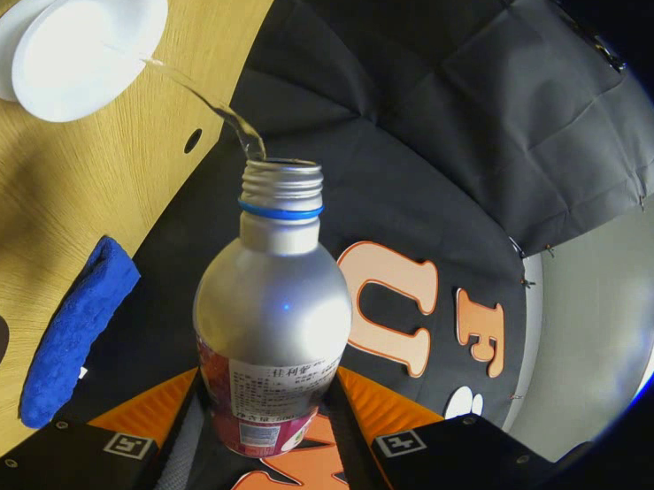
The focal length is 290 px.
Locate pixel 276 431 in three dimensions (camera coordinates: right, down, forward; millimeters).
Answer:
(-17, 98, 104)

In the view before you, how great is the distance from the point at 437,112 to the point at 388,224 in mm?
382

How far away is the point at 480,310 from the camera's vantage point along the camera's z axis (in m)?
0.78

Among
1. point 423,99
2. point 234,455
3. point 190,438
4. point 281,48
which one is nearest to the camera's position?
point 190,438

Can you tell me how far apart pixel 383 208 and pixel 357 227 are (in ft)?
0.38

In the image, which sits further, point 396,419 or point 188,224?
point 188,224

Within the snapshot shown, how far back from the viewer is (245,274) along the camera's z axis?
0.270 ft

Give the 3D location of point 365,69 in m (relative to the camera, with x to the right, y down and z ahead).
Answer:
(0.128, -0.490, 0.581)

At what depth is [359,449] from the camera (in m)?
0.07

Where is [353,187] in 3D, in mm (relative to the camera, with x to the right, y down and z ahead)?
(68, -156, 668)

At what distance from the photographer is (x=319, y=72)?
1.839 feet

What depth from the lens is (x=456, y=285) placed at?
74.7cm

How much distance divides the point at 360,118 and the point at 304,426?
765 millimetres

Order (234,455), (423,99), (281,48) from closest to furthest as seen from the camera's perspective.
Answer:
(234,455)
(281,48)
(423,99)

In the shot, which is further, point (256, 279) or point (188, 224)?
point (188, 224)

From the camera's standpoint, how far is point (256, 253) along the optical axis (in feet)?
0.28

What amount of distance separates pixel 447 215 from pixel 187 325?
754 millimetres

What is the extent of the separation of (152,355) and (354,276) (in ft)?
1.36

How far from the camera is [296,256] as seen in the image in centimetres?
8.7

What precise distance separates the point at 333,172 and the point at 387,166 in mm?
165

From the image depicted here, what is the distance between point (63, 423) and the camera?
0.145 feet

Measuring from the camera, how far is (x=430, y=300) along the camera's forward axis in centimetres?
65.5

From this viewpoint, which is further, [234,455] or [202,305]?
[234,455]
